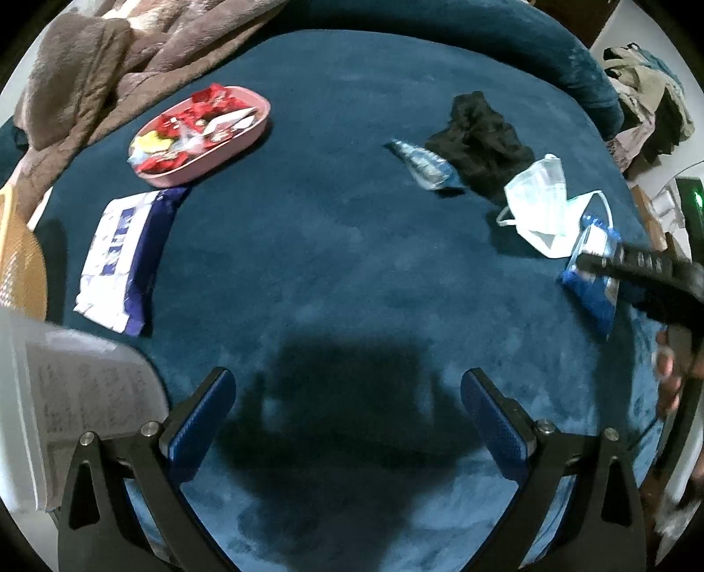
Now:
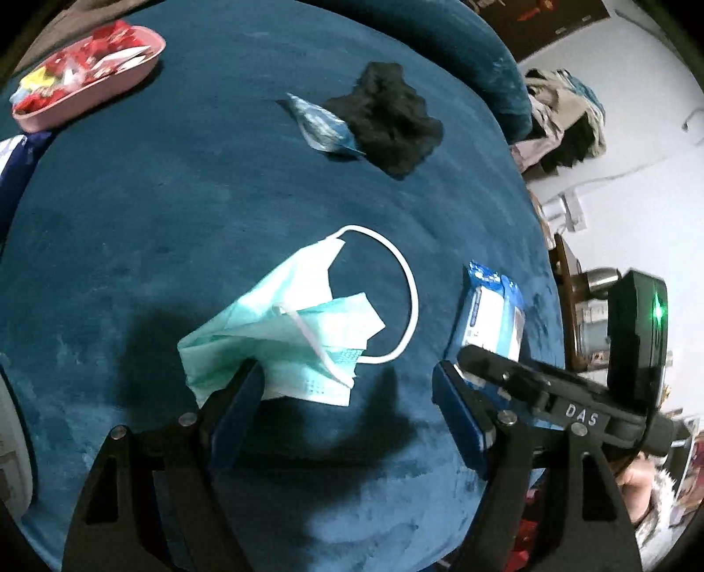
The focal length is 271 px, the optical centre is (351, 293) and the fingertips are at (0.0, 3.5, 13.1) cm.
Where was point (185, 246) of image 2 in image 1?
[331, 277]
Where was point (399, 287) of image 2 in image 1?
[509, 308]
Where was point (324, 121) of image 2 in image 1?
[429, 162]
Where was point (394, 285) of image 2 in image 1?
[505, 306]
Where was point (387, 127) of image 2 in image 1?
[484, 159]
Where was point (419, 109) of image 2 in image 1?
[509, 137]
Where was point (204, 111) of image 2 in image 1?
[325, 163]
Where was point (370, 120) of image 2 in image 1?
[468, 154]
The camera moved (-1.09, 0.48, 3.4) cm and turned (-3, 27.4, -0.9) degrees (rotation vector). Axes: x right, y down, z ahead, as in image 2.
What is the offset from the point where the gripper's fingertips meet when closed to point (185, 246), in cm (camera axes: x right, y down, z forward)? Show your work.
Same point in image 1: (331, 277)
Lens distortion: too large to triangulate
Depth ≈ 11.5 cm
Right of the camera ≈ -8.2 cm
Down from the camera ≈ -2.3 cm
Offset = (right, down, depth) - fingertips = (-8.2, -2.3, 11.5) - (0.0, 3.5, 13.1) = (-8.2, -5.8, -1.6) cm
Between the fingers? no
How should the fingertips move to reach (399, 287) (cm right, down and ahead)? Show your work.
Same point in image 1: (509, 308)
Lens distortion: too large to triangulate
Depth ≈ 17.7 cm
Right of the camera = (x - centre x) · depth / focal length = (399 - 351) · 17.7 / 271 = 3.1 cm
Down from the camera = (y - centre y) · depth / focal length = (287 - 293) · 17.7 / 271 = -0.4 cm
Offset = (right, down, depth) - fingertips = (3.1, -0.4, 17.7) - (0.0, 3.5, 13.1) = (3.1, -3.9, 4.6) cm
Between the fingers? no
